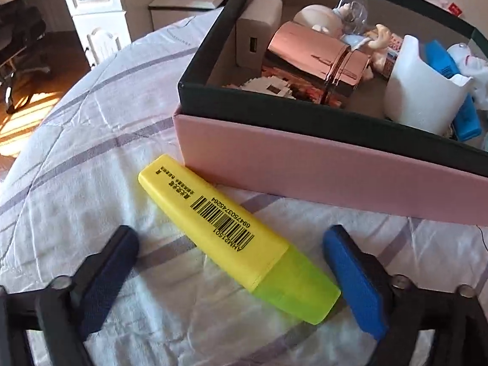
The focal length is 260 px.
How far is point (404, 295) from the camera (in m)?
0.06
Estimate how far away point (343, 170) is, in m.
0.10
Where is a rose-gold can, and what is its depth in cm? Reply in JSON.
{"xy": [319, 60], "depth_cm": 12.3}
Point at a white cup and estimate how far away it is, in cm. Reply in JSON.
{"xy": [424, 89], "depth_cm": 11.6}
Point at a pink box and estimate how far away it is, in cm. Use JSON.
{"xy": [341, 170], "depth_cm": 9.7}
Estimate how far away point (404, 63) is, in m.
0.12
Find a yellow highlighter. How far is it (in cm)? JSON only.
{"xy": [234, 236], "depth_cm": 9.8}
